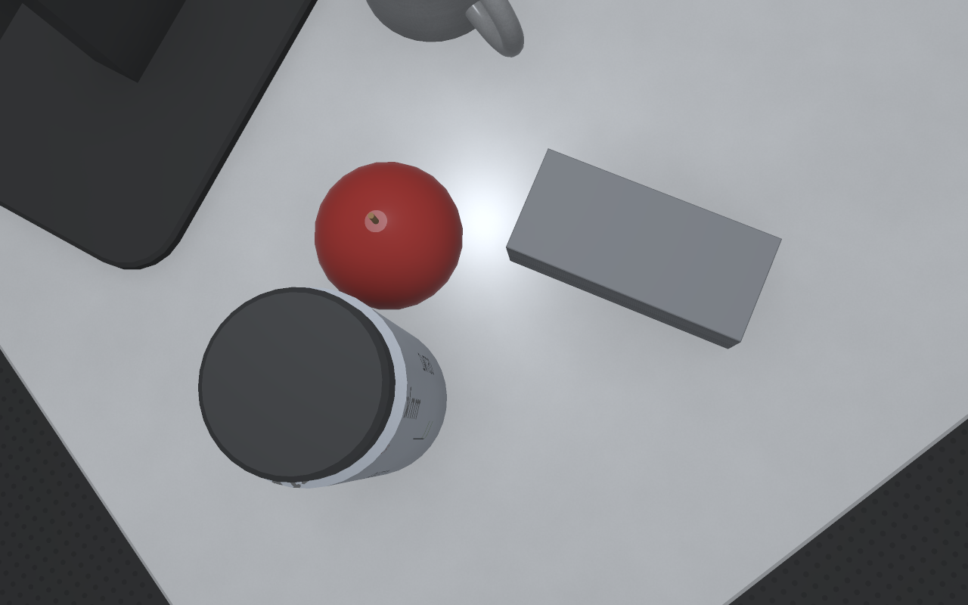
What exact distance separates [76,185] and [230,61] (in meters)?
0.094

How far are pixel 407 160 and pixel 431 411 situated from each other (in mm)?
131

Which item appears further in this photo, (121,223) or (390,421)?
(121,223)

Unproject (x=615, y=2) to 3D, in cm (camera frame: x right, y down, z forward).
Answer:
(6.3, -14.2, 46.4)

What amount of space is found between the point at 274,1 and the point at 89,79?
0.317 ft

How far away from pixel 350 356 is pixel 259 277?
16.4 centimetres

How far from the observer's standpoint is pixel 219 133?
46.1 centimetres

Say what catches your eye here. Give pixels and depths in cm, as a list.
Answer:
- jar (318,389): 31.1 cm

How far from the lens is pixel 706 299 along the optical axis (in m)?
0.407

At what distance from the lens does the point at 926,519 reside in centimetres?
115.1

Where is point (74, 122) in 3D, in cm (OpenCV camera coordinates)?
(-19.6, -8.6, 46.8)

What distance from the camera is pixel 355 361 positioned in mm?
311

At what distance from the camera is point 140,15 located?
17.48 inches

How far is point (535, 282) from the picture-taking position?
1.472 feet

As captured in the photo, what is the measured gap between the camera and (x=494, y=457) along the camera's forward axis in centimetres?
43.9

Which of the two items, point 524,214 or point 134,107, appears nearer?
point 524,214

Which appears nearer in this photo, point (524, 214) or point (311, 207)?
point (524, 214)

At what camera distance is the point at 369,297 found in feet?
1.347
